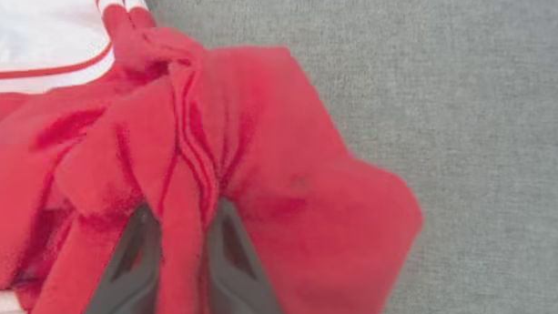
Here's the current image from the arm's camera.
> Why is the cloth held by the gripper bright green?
The cloth held by the gripper is actually red, not green.
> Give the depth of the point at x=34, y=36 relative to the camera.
About 8.3 inches.
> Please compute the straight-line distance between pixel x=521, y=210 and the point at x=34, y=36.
About 9.7 inches.
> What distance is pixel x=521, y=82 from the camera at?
About 9.3 inches.
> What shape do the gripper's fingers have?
Tapered, narrowing toward the tips
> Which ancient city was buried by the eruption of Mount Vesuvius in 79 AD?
Pompeii was buried by the eruption of Mount Vesuvius in 79 AD.
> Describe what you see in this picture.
A dark two-fingered gripper is pinching a crumpled red and white piece of fabric that lies on a plain grey surface.
